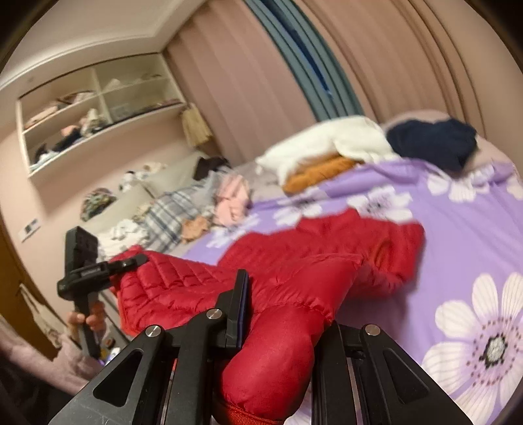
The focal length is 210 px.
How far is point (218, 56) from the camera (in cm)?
114.3
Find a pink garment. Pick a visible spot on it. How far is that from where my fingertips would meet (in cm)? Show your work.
Where the fingertips would meet: at (264, 282), depth ≈ 12.9 cm
Pink garment: at (233, 194), depth ≈ 90.6 cm
Ahead = object depth - fingertip depth = 90.6 - 12.9 = 77.7 cm
Right of the fingertips ≈ -13.2 cm
Down from the fingertips ≈ -17.9 cm
Distance = sqrt(ahead^2 + right^2 + down^2) = sqrt(77.7^2 + (-13.2)^2 + (-17.9)^2) = 80.8 cm
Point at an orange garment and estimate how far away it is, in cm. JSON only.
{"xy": [329, 168], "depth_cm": 62.8}
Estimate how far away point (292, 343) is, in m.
0.062
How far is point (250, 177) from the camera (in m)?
1.191
